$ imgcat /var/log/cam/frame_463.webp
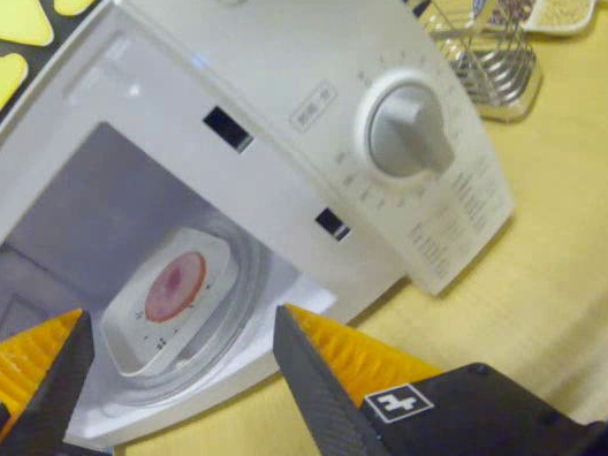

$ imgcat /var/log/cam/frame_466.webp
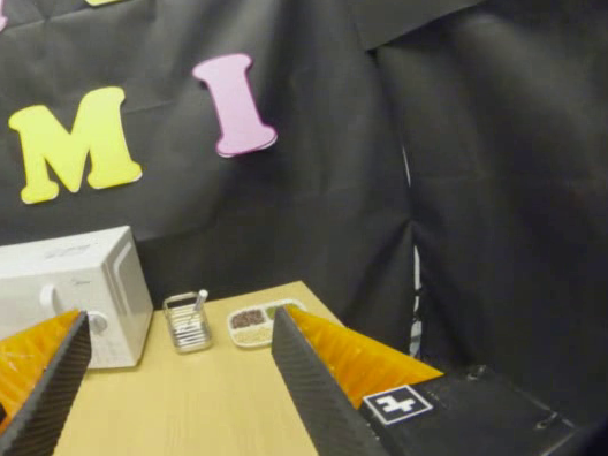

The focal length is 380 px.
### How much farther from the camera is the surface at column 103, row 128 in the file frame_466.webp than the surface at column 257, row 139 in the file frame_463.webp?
0.685 m

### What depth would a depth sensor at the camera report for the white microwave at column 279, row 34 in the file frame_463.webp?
roughly 0.108 m

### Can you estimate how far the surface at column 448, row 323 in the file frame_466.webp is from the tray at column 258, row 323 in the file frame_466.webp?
roughly 0.663 m

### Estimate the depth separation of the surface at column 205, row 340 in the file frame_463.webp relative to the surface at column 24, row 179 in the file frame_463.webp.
roughly 0.165 m

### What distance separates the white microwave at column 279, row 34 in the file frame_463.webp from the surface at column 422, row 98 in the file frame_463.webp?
roughly 0.070 m

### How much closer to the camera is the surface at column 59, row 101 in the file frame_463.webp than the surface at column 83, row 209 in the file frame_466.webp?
0.734 m

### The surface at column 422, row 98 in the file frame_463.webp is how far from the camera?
roughly 0.145 m

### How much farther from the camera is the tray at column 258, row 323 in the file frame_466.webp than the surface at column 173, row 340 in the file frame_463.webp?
0.445 m

